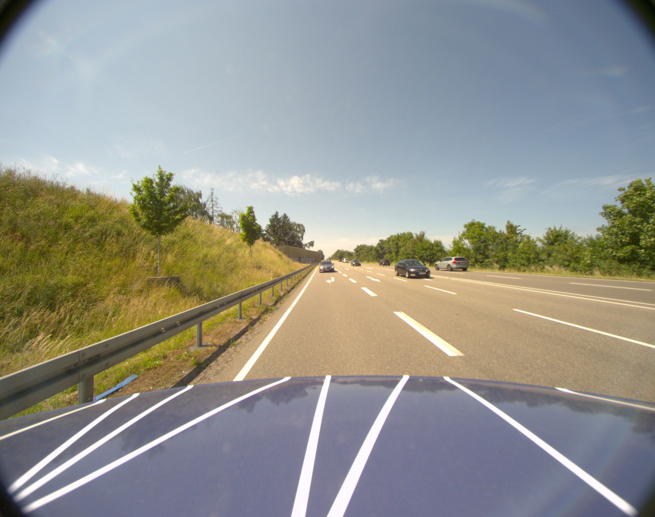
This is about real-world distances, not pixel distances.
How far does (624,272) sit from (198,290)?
27.2 meters

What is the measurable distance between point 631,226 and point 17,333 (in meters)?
31.0

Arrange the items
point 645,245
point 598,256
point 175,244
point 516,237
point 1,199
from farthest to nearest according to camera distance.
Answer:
1. point 516,237
2. point 598,256
3. point 645,245
4. point 175,244
5. point 1,199

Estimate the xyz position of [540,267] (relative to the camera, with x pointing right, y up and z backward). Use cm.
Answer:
(2147, -69, -2329)

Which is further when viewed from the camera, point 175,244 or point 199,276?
point 175,244

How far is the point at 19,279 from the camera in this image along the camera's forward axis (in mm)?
6567

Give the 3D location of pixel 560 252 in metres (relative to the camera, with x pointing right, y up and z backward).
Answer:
(22.50, 0.87, -22.38)

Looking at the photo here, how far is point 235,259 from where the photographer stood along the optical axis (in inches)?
733

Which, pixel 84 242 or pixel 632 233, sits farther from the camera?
pixel 632 233

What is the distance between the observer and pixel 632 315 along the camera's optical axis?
605 centimetres

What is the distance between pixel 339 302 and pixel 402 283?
756 centimetres

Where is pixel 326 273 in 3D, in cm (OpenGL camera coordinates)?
(-28, -148, -2756)

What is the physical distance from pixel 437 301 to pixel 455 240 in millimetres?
31305

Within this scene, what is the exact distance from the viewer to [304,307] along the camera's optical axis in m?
8.17

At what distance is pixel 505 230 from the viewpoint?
1212 inches

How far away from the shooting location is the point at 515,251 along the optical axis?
26.2 meters

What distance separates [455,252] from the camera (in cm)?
3584

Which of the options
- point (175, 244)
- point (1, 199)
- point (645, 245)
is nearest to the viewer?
point (1, 199)

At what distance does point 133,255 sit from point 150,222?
1.74m

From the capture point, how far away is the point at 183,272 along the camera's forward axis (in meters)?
12.3

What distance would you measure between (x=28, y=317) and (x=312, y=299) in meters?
8.21

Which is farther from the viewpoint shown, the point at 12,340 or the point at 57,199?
the point at 57,199

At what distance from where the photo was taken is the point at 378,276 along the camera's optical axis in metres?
21.4
